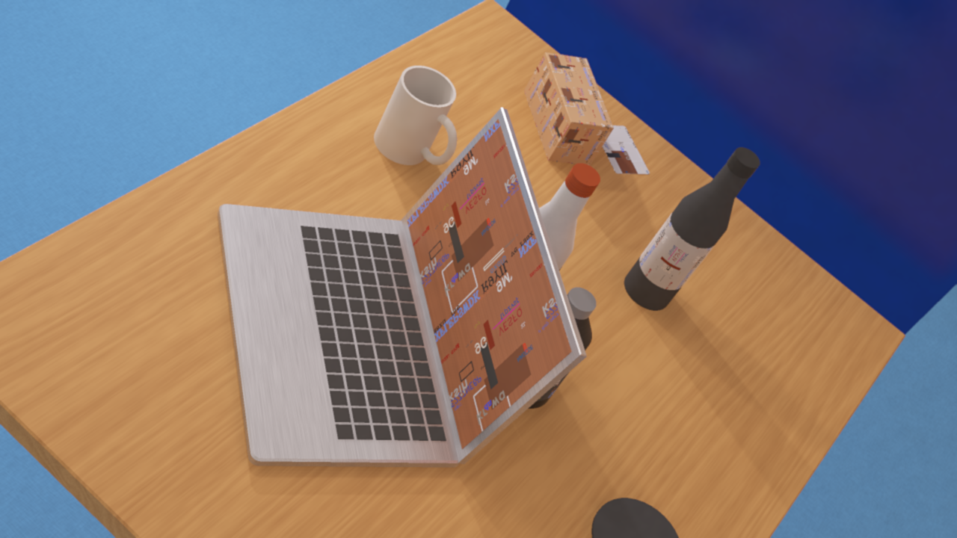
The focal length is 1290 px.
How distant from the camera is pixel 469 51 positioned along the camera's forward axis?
5.558 feet

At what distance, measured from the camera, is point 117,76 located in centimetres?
246.9

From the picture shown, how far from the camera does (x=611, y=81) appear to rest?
1869 millimetres

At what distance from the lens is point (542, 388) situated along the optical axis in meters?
1.170

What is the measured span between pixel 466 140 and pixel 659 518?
1.740 feet

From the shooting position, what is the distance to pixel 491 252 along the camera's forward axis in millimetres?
1278

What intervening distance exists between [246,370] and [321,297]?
130 millimetres

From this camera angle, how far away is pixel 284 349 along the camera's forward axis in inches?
49.28

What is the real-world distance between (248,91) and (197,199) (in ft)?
4.190

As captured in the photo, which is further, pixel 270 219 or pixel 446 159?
pixel 446 159

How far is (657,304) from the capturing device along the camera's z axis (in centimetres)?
150.1

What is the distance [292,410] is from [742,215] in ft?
2.430

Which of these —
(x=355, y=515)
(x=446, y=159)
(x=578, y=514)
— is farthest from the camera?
(x=446, y=159)

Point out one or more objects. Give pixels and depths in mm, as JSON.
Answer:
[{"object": "bottle", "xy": [688, 235], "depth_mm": 1420}, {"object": "card", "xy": [623, 152], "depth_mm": 1681}]

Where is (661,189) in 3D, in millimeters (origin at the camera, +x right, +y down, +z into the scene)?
(236, -103, 1664)

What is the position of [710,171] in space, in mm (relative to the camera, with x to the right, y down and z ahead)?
(332, -139, 1843)

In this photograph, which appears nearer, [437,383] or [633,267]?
[437,383]

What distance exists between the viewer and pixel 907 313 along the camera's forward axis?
5.798 feet
